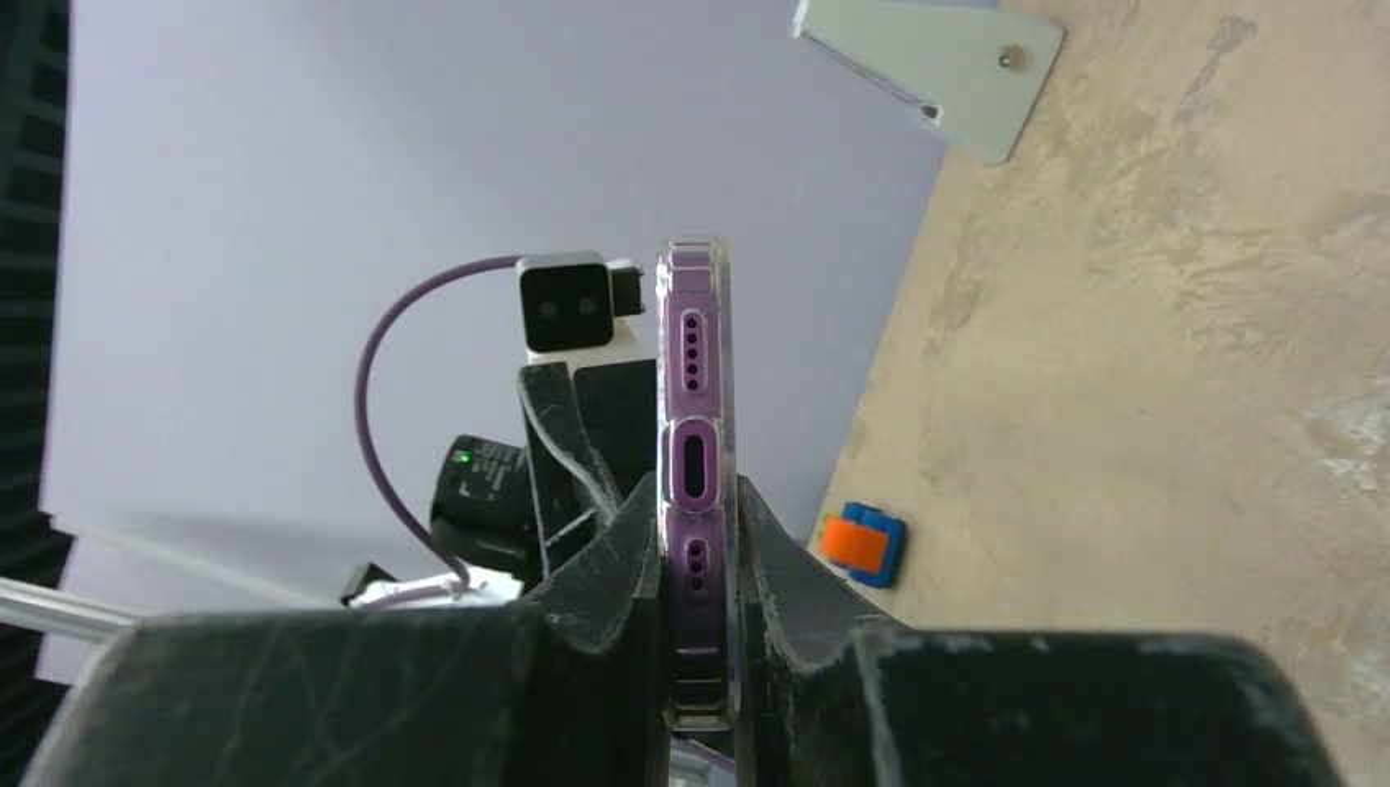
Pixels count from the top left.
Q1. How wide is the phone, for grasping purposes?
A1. 0.5 in

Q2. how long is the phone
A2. 3.0 in

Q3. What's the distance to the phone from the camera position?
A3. 4.4 in

